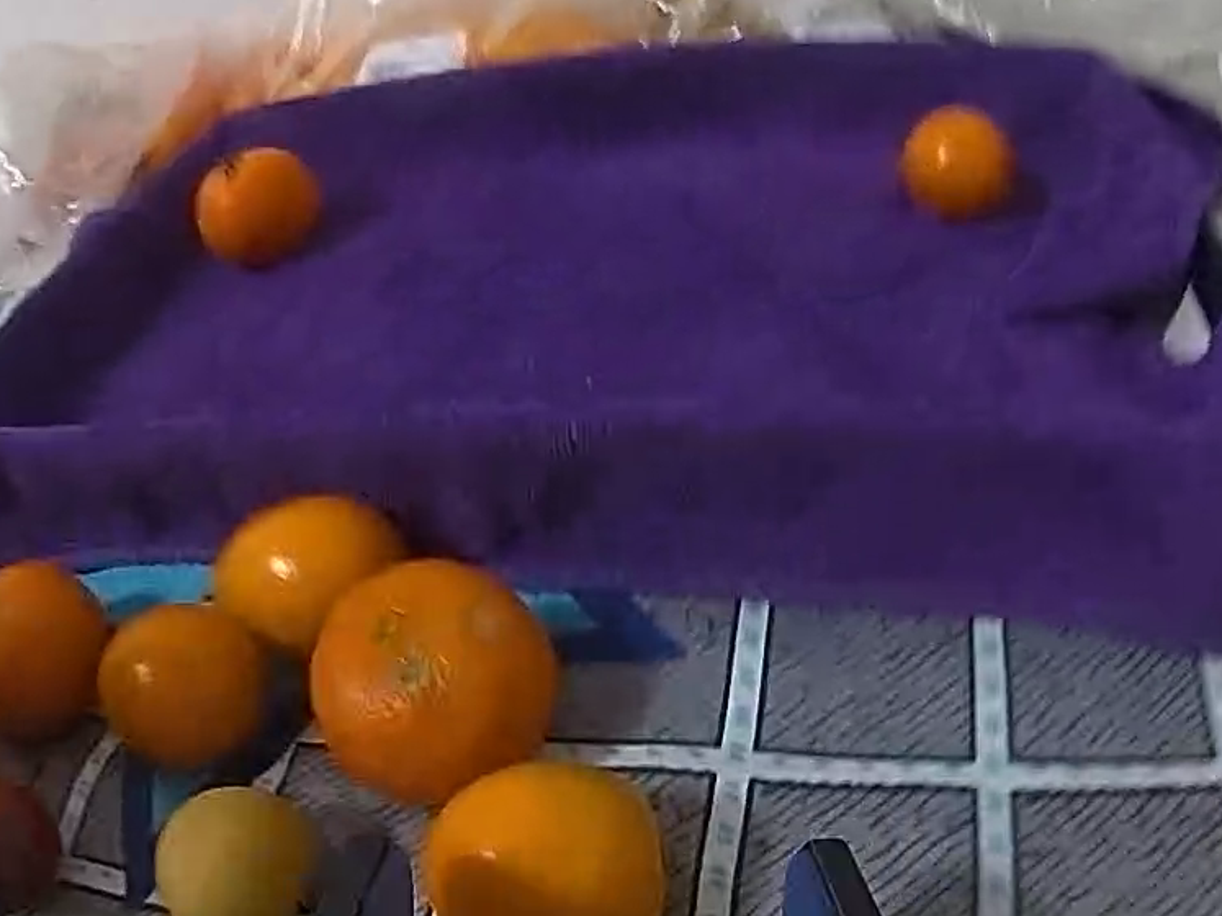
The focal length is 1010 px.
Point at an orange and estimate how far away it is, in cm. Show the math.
Position in the image: (432, 678)
Opposite edges: (323, 732), (539, 619)
Size in pixels = √((539 − 323)² + (732 − 619)²) = 244 px
True size ≈ 4.0 cm
Distance = focal length × true size / size in pixels = 1010 × 4.0 / 244 = 16.6 cm
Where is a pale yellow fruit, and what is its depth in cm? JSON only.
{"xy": [233, 854], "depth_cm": 14.7}
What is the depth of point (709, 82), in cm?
30.2
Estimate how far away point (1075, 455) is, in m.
0.151
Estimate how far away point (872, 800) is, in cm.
15.3
